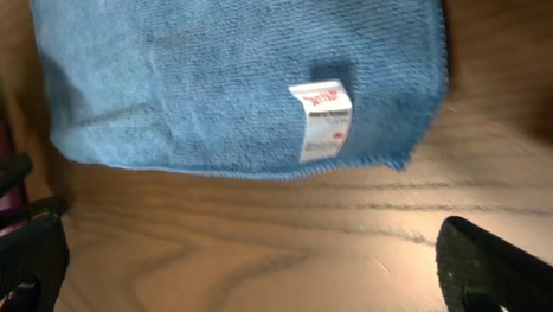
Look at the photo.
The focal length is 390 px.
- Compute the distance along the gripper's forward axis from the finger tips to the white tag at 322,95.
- 6.6 cm
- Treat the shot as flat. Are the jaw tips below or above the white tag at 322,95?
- below
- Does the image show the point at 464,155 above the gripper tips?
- yes
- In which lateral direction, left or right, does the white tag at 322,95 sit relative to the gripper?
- right
